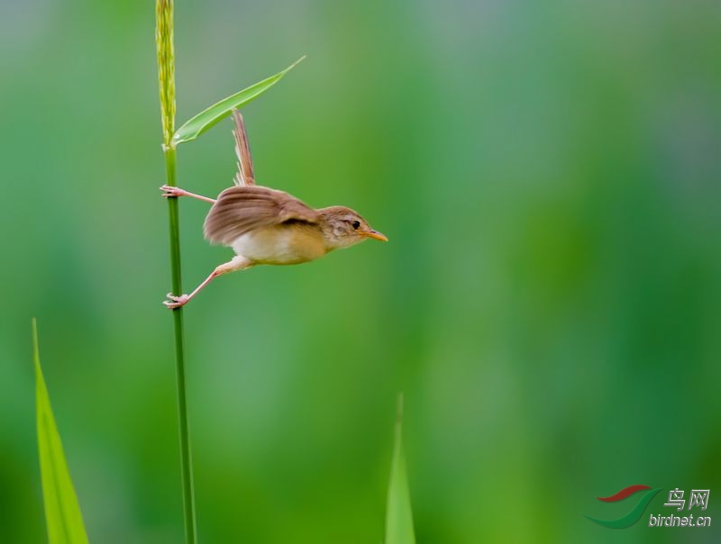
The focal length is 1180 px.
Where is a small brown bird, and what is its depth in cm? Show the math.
Pixel: (269, 223)
Opposite edges: (162, 194), (386, 238)
Apparent span = √((386 - 162)² + (238 - 194)²) = 228 px
Real span ≈ 9.0 cm
Distance from the camera = focal length · real span / apparent span = 1180 · 9.0 / 228 = 46.6 cm
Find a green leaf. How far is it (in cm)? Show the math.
Pixel: (225, 107)
Opposite edges: (171, 141), (305, 57)
Apparent span = √((305 - 171)² + (141 - 57)²) = 158 px
Real span ≈ 6.4 cm
Distance from the camera = focal length · real span / apparent span = 1180 · 6.4 / 158 = 47.8 cm
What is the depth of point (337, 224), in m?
0.515
